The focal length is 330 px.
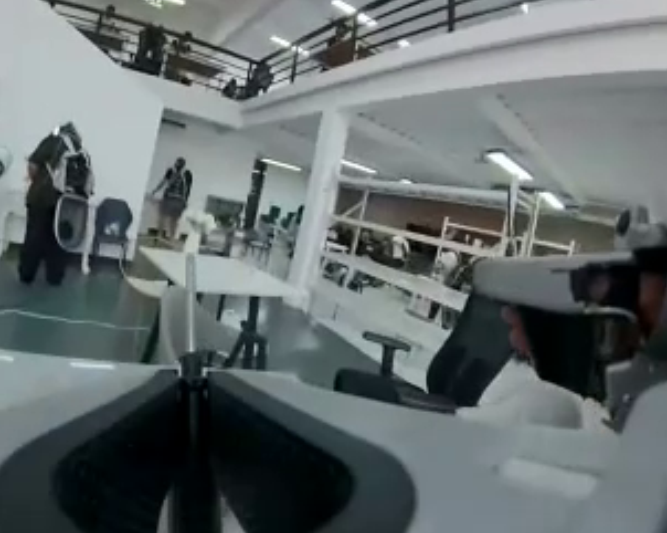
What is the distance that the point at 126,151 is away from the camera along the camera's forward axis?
120.51 inches

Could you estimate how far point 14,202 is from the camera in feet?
7.486

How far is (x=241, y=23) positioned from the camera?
5.887m

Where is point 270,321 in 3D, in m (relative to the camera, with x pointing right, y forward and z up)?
(-0.634, 3.542, -0.592)

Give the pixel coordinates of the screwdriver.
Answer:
(191, 487)

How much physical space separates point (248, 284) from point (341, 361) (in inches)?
71.08

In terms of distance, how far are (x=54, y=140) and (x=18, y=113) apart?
1044 mm

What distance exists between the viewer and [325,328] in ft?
12.721

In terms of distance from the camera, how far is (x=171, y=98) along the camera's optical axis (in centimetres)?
439.5

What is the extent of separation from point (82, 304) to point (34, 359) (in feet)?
7.196

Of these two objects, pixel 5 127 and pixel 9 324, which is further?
pixel 5 127

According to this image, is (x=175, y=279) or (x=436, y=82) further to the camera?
(x=436, y=82)

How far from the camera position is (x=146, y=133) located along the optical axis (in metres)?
3.179

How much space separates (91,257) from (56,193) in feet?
4.228

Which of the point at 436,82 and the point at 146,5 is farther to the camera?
the point at 146,5

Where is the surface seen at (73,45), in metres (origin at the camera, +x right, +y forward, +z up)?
(-2.529, 2.244, 2.334)

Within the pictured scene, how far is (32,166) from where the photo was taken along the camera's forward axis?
5.877 ft

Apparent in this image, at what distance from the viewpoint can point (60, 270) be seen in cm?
223.2
